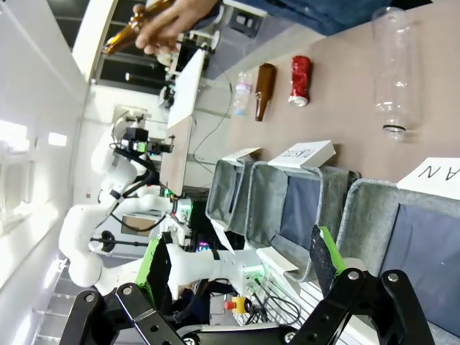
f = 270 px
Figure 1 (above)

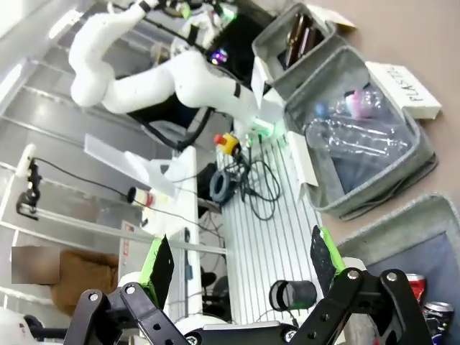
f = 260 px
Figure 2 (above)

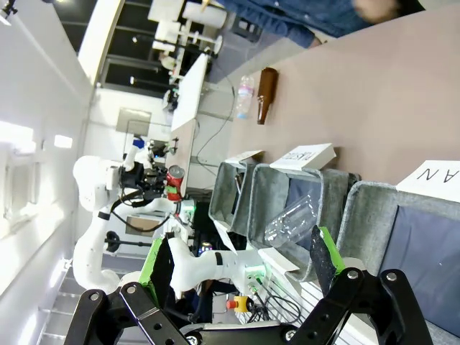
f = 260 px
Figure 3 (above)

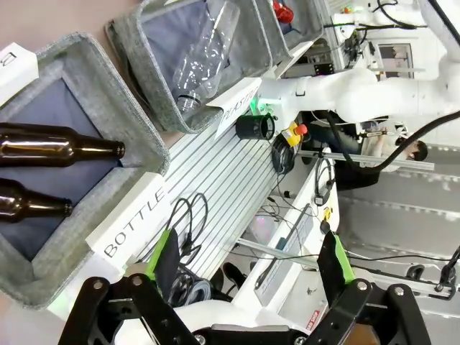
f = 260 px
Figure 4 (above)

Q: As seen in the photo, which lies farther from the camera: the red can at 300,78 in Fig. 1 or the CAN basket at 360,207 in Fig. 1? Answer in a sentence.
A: The more distant is the red can.
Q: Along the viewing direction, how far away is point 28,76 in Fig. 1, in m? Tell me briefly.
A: About 2.25 meters.
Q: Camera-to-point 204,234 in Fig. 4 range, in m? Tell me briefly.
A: Estimated at 0.78 meters.
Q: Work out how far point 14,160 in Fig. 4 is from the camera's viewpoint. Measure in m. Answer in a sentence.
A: That's 0.23 meters.
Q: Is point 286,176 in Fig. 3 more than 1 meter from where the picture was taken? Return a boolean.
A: false
